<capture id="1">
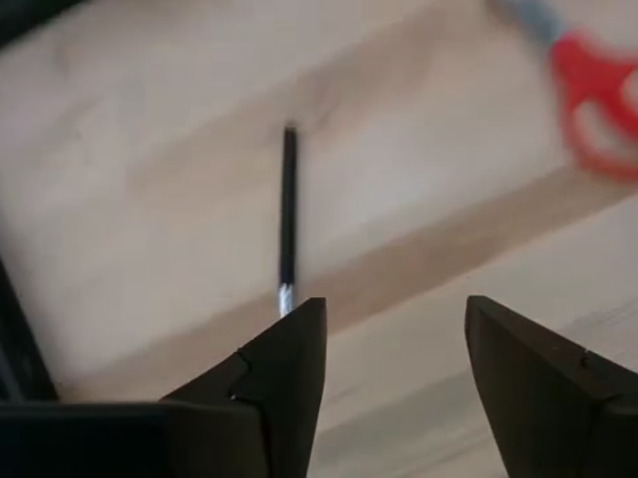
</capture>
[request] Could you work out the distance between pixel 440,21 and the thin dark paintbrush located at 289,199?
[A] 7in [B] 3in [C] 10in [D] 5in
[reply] D
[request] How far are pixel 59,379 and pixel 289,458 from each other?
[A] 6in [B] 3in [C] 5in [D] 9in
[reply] D
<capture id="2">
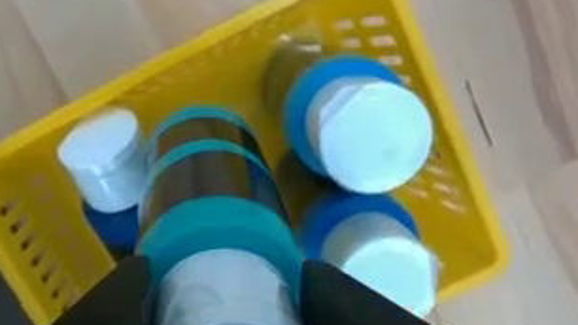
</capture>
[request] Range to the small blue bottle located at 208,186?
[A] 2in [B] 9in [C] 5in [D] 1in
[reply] C
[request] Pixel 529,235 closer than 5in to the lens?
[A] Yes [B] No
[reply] B
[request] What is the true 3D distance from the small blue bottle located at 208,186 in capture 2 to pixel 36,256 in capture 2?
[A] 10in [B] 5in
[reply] B
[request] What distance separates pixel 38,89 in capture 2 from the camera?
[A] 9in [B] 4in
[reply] A
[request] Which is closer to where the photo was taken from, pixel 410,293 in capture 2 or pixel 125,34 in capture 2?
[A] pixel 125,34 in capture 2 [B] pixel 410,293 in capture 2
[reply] B
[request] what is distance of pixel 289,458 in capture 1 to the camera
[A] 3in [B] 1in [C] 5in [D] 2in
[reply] A
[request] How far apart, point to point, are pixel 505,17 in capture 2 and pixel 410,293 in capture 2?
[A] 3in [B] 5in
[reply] B
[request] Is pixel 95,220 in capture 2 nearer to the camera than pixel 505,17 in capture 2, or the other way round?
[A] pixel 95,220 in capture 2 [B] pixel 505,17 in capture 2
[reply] A
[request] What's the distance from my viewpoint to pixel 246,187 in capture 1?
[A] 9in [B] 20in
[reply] A
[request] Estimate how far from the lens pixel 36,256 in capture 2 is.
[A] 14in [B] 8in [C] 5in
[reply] B
